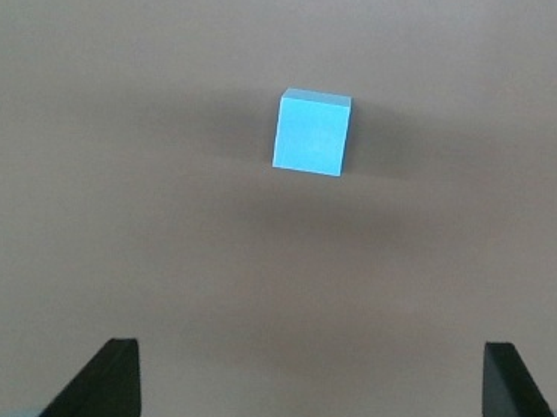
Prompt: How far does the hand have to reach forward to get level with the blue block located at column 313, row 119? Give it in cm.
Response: 34.3 centimetres

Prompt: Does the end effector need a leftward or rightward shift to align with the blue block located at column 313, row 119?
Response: Left

